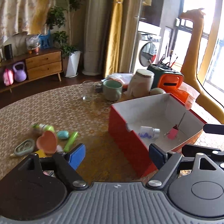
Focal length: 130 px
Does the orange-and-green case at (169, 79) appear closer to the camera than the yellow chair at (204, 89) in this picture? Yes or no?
Yes.

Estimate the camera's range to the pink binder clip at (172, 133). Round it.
42 cm.

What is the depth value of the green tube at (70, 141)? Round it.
38 cm.

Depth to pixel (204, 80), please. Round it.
109 cm.

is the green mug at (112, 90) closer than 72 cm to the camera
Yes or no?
Yes.

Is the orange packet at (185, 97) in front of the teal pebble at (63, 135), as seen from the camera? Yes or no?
No.

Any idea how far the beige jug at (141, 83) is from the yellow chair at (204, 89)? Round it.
81 cm.

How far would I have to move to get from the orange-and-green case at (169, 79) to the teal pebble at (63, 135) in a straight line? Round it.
57 cm.

